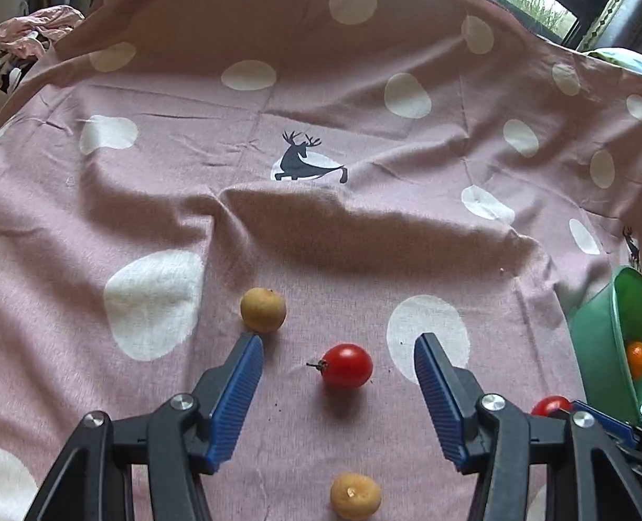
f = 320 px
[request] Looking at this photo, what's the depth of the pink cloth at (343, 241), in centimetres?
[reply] 22.2 cm.
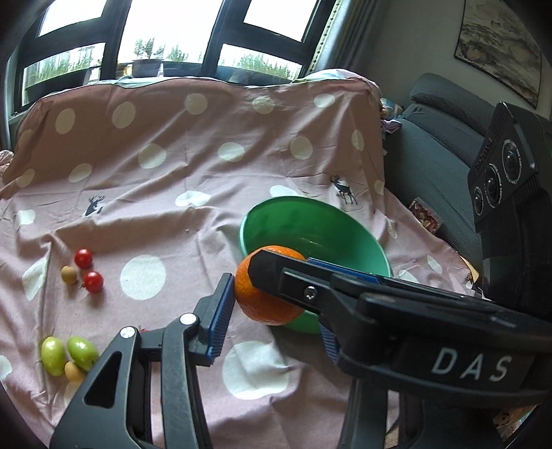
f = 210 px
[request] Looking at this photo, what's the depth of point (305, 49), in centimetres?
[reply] 101.1 cm.
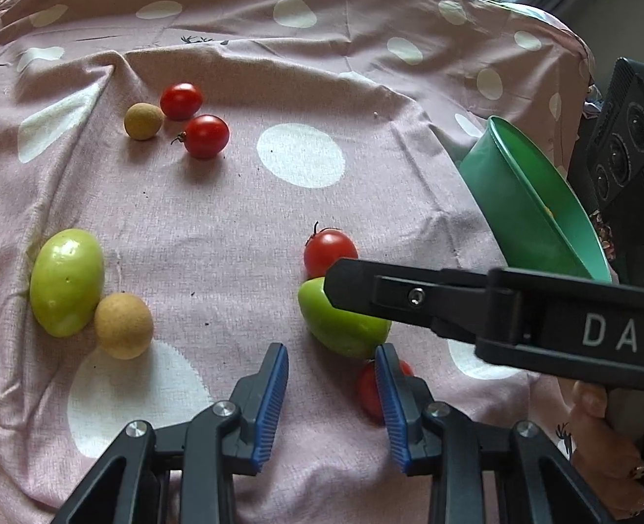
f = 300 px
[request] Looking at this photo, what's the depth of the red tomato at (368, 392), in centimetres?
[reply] 12.2 cm.
